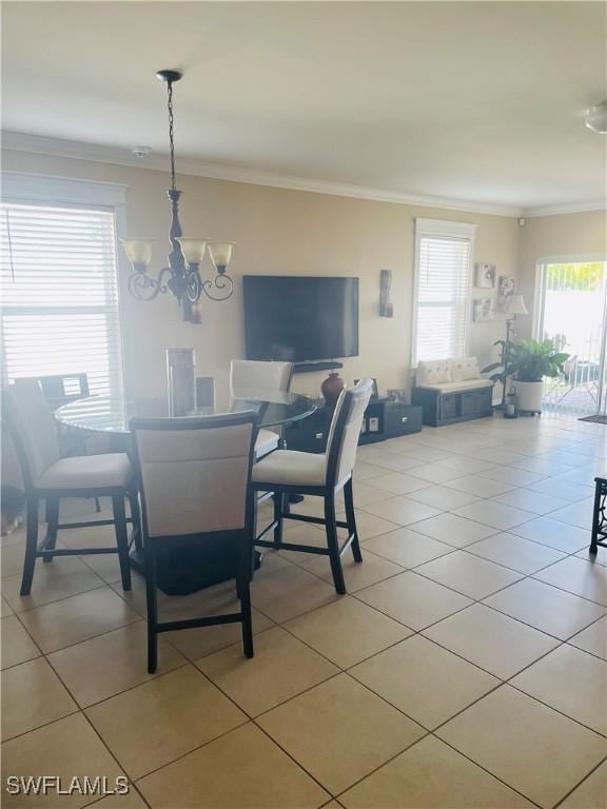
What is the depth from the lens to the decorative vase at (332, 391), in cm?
531.6
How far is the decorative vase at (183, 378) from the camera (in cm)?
317.6
